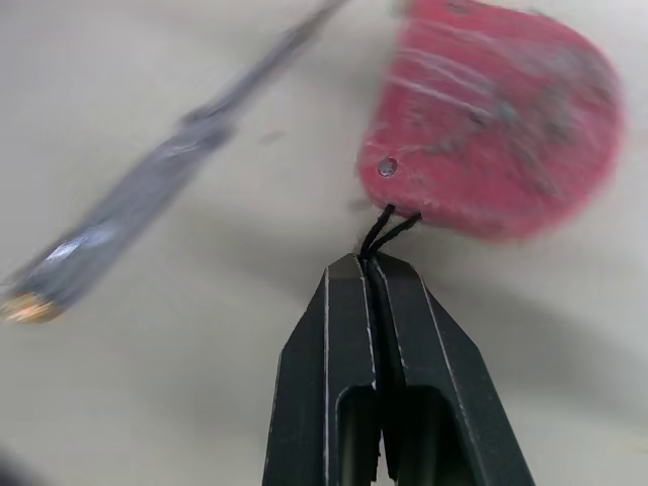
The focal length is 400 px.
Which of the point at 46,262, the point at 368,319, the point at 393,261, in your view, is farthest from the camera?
the point at 46,262

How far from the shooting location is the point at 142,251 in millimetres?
112

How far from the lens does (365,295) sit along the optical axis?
0.07 metres

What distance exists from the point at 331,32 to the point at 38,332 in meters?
0.12

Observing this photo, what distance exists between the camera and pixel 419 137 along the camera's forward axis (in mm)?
98

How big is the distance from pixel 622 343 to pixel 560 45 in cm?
7.7

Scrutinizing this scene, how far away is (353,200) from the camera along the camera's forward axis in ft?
0.34

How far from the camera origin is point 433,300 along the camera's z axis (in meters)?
0.07

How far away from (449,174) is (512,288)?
0.102 feet

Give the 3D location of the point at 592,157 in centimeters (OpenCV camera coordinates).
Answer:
(6.6, -2.0, 9.5)

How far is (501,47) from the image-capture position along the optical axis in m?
0.10

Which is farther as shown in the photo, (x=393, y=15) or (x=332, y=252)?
(x=393, y=15)

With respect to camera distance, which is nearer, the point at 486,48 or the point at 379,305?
the point at 379,305

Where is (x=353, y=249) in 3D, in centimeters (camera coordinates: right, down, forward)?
(0.8, 0.2, 10.0)

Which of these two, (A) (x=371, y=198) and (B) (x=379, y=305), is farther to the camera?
(A) (x=371, y=198)

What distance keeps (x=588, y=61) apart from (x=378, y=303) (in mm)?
85

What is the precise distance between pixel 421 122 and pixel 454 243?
0.103 feet

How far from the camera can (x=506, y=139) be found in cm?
9.6

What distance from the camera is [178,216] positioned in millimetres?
115

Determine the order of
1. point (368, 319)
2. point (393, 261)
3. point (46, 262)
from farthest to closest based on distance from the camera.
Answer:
point (46, 262), point (393, 261), point (368, 319)

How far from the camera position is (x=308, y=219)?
0.348ft

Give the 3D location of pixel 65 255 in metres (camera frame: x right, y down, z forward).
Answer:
(-0.075, 0.004, 0.114)

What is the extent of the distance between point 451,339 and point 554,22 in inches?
3.88
